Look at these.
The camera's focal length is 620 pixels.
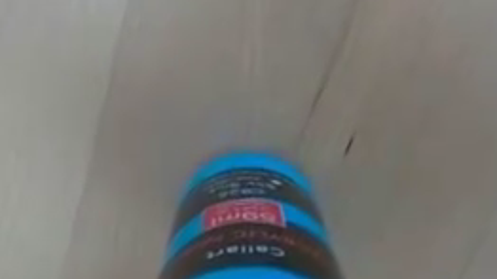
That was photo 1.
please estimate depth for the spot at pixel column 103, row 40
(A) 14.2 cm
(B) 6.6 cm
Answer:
(A)
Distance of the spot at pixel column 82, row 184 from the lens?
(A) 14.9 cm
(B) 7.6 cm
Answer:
(A)
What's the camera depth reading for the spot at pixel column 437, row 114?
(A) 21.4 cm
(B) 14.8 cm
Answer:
(B)
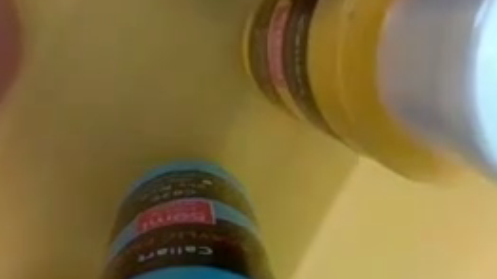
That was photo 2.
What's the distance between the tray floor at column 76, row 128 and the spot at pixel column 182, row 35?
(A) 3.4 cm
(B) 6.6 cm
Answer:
(A)
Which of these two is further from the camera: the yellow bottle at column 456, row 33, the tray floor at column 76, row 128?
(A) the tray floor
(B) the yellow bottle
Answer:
(A)
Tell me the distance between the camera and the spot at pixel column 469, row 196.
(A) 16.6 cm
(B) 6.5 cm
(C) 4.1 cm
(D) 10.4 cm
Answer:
(A)
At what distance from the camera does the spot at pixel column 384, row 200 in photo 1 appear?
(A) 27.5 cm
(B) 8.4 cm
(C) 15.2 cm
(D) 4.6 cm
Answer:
(C)
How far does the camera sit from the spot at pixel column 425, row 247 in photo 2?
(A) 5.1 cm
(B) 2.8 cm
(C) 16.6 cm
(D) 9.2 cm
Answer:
(C)
